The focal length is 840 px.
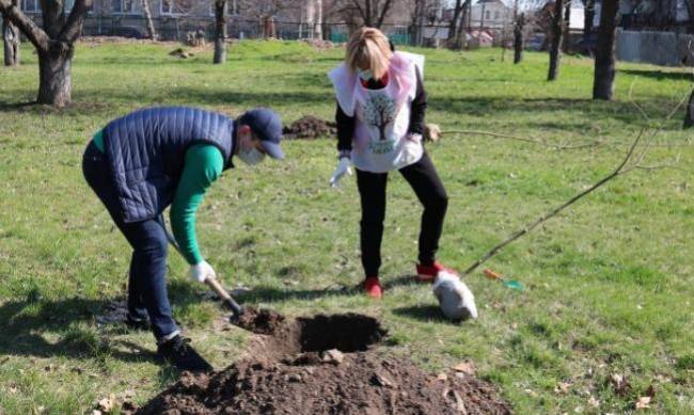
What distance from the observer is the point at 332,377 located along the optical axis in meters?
3.85

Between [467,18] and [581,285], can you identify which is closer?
[581,285]

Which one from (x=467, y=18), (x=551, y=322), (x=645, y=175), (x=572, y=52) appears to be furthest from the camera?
(x=467, y=18)

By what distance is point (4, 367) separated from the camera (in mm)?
4484

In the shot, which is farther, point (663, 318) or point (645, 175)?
point (645, 175)

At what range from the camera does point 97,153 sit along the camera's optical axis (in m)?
4.39

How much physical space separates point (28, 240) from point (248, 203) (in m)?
2.38

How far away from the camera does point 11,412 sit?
4031 mm

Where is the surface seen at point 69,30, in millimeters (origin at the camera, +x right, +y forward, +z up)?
(-4936, 14969, 3158)

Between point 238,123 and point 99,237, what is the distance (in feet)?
10.4

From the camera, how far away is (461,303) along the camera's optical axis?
522 centimetres

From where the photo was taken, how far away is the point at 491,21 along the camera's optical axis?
66750 millimetres

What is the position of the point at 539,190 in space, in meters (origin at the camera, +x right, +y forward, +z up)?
(2.13, 9.30, 0.19)

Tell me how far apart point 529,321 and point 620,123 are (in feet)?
35.6

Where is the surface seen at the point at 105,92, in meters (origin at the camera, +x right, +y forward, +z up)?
(-5.25, 18.23, 2.50)

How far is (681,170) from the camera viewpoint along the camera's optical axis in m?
10.6

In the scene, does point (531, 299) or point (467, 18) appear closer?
point (531, 299)

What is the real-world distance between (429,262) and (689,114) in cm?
1041

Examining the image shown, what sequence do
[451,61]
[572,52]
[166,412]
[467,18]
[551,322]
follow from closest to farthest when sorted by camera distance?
[166,412] < [551,322] < [451,61] < [572,52] < [467,18]

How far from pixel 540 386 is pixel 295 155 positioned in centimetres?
708

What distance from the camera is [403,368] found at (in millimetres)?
4082

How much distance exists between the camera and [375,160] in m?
5.46

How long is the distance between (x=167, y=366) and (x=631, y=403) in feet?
8.12
